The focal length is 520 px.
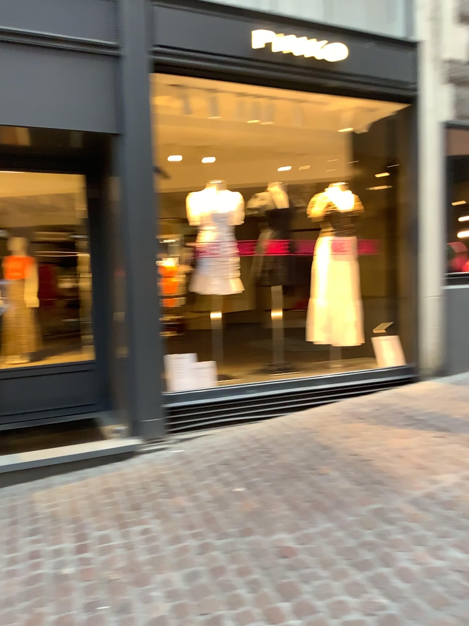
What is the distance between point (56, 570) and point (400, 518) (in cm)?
164

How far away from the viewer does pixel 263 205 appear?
183 inches

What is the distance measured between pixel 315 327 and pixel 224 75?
7.74 feet

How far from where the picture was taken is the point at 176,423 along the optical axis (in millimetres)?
4082

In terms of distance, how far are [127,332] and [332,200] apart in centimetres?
231

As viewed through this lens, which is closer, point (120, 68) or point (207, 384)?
point (120, 68)

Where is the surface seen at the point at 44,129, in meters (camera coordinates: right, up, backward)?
(-1.31, 1.22, -3.59)

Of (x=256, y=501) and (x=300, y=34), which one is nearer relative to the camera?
(x=256, y=501)

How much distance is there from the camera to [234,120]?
4633 millimetres

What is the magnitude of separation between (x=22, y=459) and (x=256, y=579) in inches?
81.4

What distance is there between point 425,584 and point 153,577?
1.12 metres

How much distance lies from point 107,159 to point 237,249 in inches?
49.2

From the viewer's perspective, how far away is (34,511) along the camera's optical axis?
301cm

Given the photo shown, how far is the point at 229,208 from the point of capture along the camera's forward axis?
14.3 ft

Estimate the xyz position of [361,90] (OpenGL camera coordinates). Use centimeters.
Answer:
(113, 190, -456)

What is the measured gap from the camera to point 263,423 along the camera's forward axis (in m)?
4.16

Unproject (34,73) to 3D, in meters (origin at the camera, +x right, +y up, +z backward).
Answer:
(-1.34, 1.57, -3.49)

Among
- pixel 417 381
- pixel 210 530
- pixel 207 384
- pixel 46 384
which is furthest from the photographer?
pixel 417 381

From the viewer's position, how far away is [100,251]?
4703 millimetres

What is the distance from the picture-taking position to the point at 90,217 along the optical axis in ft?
15.8

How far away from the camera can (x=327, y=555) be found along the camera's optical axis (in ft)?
7.50

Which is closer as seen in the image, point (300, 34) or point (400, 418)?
point (400, 418)

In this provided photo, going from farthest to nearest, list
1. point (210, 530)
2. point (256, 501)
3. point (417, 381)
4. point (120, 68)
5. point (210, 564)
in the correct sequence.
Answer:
point (417, 381) → point (120, 68) → point (256, 501) → point (210, 530) → point (210, 564)
